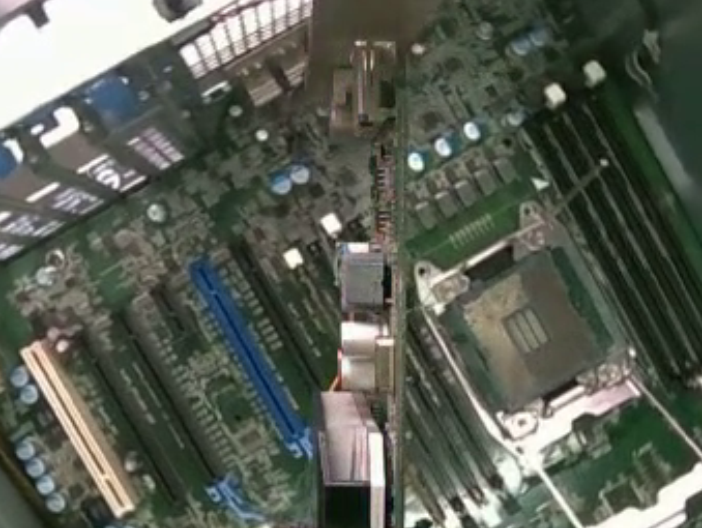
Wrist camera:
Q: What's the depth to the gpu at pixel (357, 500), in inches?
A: 5.2 inches
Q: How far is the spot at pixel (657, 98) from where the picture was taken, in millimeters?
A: 366 millimeters
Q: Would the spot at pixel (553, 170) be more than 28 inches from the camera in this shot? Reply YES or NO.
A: NO
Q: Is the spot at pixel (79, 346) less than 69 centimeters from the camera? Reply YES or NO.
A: YES
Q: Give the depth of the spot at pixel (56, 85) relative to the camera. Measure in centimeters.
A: 21.8 centimeters
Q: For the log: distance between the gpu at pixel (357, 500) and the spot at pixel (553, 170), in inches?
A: 10.8 inches
